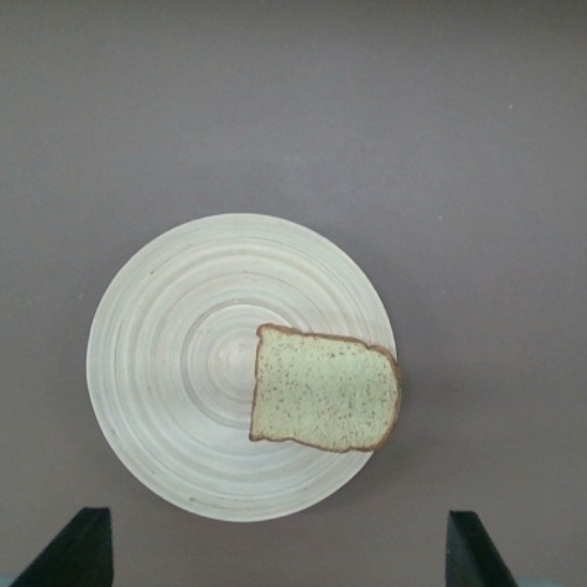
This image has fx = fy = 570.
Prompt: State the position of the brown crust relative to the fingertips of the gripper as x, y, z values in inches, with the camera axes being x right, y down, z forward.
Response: (-0.8, -1.6, 15.3)

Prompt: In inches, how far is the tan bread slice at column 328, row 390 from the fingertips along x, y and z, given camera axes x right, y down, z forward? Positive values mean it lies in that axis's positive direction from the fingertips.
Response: (0.8, 0.6, 14.8)

